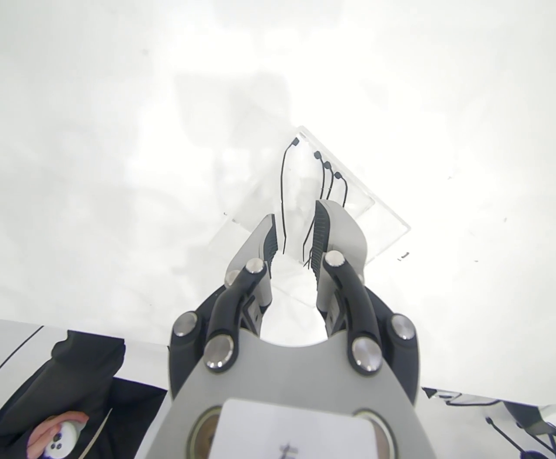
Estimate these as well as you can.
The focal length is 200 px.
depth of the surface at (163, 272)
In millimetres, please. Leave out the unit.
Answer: 177
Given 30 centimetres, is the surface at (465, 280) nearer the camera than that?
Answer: yep
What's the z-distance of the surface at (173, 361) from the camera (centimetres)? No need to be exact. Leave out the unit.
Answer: 6
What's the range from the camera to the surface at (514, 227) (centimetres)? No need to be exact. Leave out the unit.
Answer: 18
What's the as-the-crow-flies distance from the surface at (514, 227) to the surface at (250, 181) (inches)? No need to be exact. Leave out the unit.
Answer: 9
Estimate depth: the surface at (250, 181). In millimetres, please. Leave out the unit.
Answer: 143
